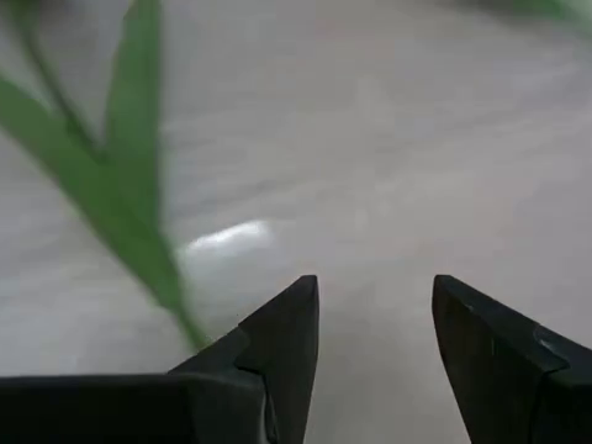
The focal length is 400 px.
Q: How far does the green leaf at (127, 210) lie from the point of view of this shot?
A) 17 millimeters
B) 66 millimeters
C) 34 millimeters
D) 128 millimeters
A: D)
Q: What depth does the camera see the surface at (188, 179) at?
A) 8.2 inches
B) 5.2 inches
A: B)
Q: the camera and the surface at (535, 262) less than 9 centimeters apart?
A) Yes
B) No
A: B)
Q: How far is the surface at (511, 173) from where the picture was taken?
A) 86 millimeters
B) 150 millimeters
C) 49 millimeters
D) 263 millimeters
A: B)
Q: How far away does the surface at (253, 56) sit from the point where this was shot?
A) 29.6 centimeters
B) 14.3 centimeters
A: B)
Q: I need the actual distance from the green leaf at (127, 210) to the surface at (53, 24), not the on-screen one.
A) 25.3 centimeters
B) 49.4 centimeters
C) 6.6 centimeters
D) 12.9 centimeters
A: C)
